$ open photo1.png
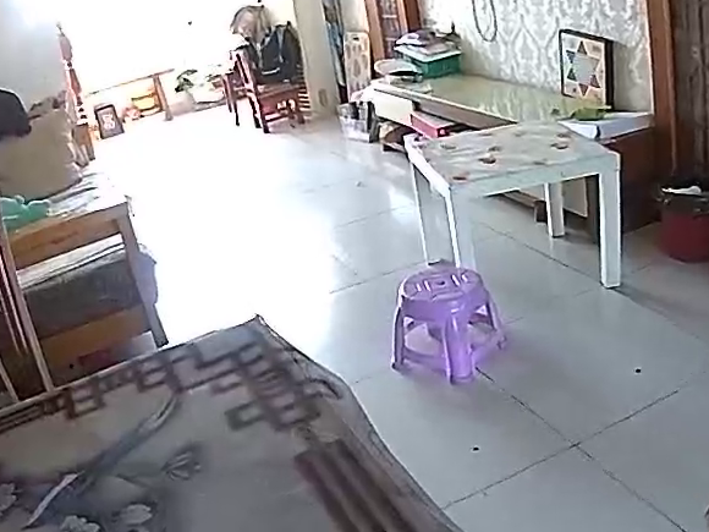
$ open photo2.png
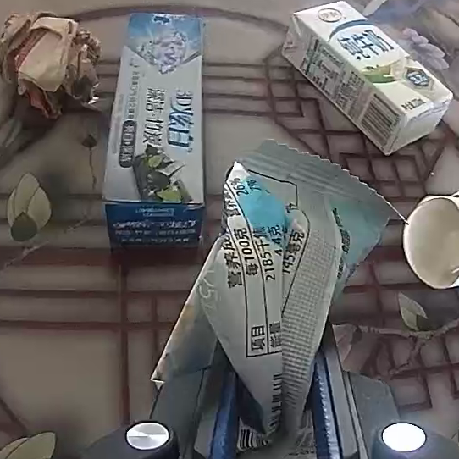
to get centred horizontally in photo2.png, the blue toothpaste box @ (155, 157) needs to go right.
